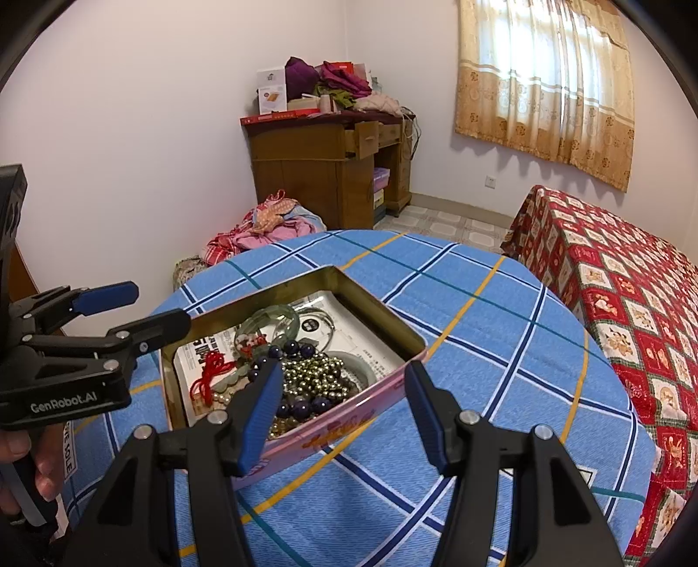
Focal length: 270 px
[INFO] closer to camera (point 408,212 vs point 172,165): Point 172,165.
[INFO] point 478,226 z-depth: 6.2 ft.
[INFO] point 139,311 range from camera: 3.1 ft.
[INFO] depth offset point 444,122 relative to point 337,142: 2.0 ft.
